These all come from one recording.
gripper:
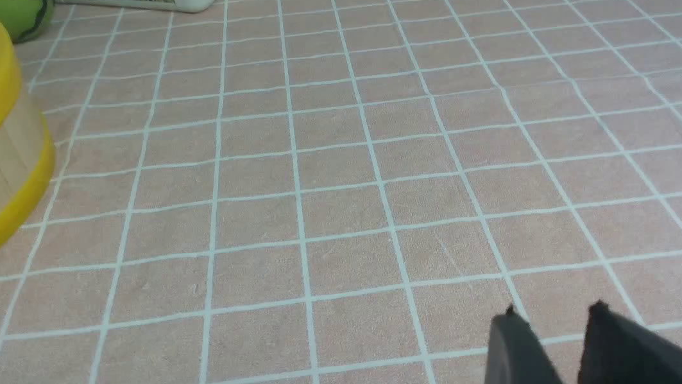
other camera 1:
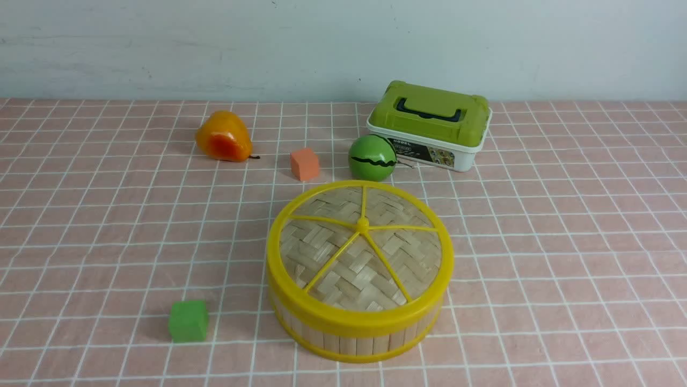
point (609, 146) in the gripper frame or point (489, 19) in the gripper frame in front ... Point (609, 146) in the gripper frame
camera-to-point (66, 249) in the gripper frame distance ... 31 cm
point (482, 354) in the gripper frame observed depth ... 25 cm
